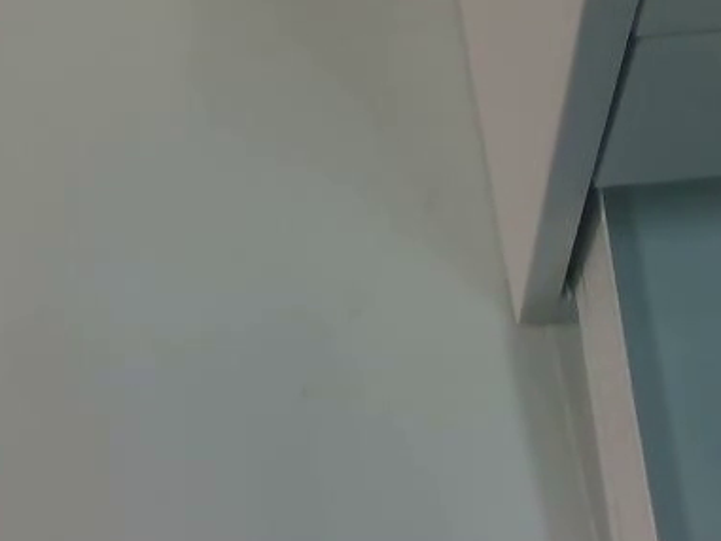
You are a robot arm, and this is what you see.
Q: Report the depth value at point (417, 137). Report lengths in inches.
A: It's about 21.2 inches away.
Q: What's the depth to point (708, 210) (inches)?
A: Around 18.8 inches.
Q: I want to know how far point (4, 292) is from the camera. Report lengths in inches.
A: Looks like 19.7 inches.
